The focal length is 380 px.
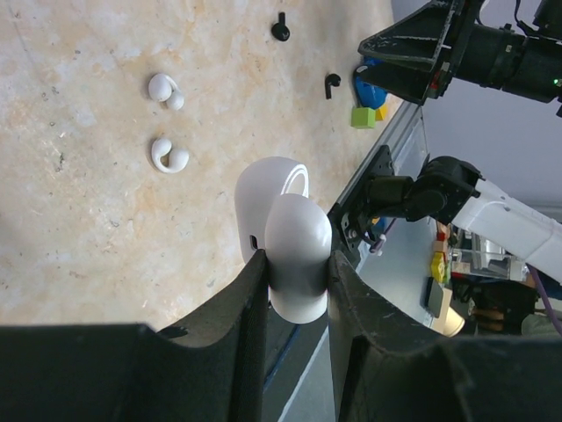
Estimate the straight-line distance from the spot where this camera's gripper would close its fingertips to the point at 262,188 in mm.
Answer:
32

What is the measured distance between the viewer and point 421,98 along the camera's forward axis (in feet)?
1.444

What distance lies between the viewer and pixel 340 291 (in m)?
0.102

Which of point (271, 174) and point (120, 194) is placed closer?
point (271, 174)

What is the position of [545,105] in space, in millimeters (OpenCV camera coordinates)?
(477, -189, 654)

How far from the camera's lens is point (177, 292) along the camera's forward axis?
0.306 meters

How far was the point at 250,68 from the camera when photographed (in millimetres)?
356

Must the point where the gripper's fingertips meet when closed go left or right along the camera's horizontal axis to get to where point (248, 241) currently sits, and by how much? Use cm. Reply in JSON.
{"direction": "left", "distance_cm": 2.1}

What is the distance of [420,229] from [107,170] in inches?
28.32

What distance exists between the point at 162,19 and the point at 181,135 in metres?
0.083

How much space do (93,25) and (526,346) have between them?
0.278 meters

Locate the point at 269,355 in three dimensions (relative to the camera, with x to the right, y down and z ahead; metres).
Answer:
(-0.012, 0.155, 0.407)

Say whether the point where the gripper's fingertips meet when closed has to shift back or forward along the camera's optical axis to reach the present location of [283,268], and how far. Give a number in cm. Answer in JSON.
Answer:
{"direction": "back", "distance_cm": 1.9}

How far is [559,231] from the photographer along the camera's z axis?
0.436m

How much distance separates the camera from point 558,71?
346 millimetres

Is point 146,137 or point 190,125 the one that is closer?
point 146,137

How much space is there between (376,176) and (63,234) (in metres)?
0.439

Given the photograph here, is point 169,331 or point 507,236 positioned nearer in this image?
point 169,331

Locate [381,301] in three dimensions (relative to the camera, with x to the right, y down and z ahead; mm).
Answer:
(25, 22, 93)

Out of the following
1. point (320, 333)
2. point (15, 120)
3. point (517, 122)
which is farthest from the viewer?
point (517, 122)

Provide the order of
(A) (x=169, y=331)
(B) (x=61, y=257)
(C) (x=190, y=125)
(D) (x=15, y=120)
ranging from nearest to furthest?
(A) (x=169, y=331)
(D) (x=15, y=120)
(B) (x=61, y=257)
(C) (x=190, y=125)

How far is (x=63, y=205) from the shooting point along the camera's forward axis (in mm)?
232

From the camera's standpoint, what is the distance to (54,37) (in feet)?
0.726

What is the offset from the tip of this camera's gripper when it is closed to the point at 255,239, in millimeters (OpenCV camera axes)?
(-18, -8, 4)

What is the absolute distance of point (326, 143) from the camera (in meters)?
0.478
